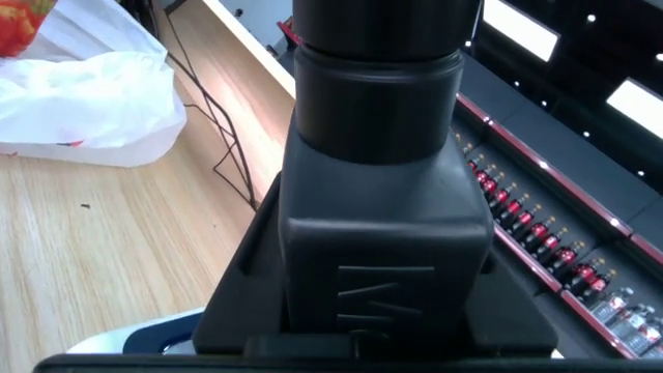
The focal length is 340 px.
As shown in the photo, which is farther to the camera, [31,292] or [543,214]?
[543,214]

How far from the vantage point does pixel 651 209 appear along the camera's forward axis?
5.016 ft

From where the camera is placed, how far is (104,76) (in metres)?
0.279

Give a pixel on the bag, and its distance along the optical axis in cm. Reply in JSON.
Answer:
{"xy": [93, 98], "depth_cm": 23.5}

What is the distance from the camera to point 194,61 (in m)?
0.680

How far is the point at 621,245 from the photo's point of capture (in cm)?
144.4

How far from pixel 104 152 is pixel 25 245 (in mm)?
106

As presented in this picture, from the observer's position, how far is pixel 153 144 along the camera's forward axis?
0.329 meters

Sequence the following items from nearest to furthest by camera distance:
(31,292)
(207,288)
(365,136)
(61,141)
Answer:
(365,136), (31,292), (61,141), (207,288)

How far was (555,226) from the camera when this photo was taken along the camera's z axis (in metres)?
1.561

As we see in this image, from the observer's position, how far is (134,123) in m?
0.273

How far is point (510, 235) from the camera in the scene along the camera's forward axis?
1.601m

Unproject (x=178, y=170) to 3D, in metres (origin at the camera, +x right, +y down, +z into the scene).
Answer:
(-0.179, -0.017, 0.404)

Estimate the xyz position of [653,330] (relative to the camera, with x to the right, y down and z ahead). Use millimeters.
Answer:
(1306, 584, 1346)

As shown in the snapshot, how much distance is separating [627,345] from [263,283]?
1867 mm

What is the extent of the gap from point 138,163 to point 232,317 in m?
0.318

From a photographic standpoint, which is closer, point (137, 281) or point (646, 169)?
point (137, 281)

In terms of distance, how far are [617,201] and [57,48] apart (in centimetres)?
206.1

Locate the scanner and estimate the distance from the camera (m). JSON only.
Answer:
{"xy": [155, 337], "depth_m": 0.144}
